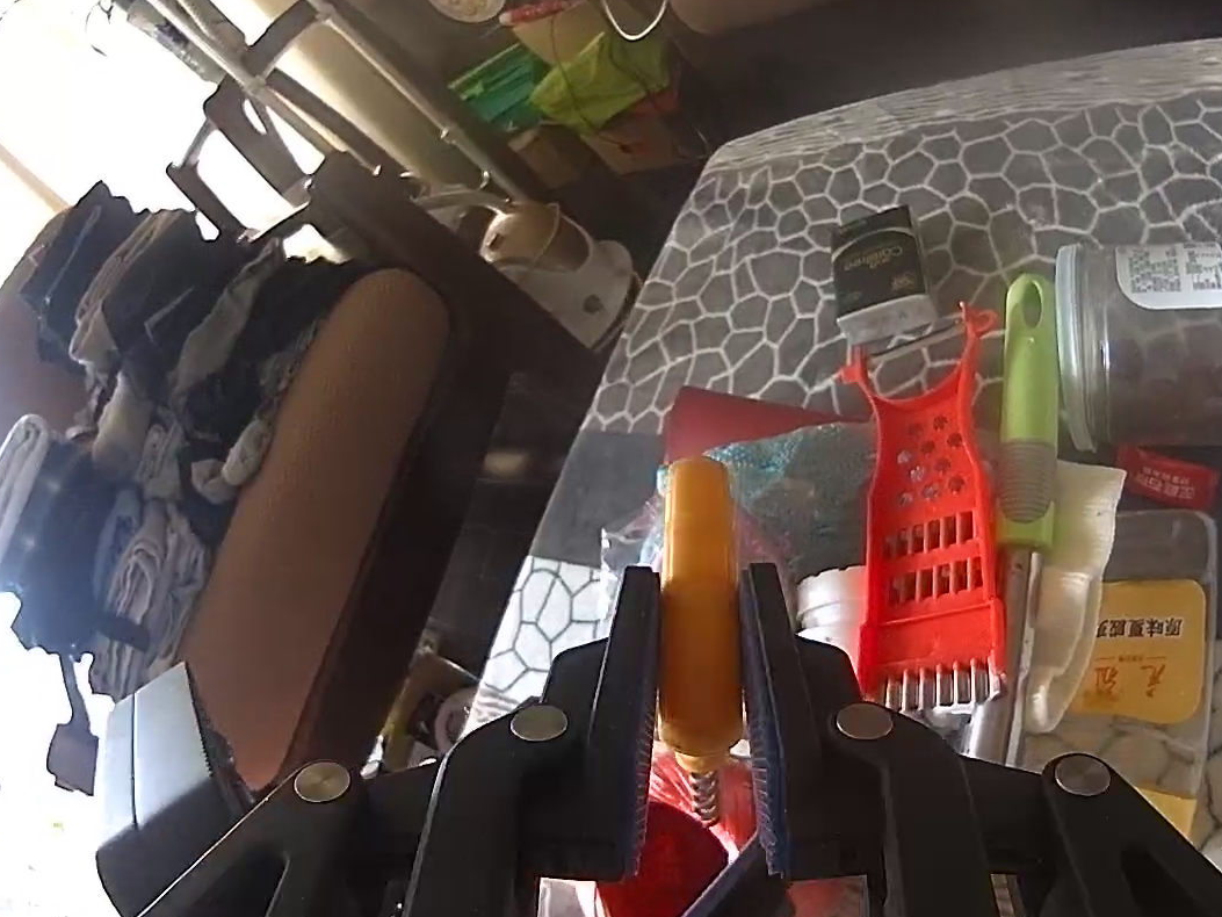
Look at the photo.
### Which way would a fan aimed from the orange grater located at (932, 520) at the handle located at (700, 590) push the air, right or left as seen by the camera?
Left.

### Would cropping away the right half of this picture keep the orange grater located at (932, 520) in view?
No.

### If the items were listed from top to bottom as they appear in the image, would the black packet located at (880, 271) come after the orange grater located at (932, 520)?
No.

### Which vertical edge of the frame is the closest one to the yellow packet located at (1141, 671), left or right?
Right.

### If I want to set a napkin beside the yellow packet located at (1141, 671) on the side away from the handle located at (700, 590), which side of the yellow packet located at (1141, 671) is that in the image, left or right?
Right.

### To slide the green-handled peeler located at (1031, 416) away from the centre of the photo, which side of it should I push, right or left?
Left.

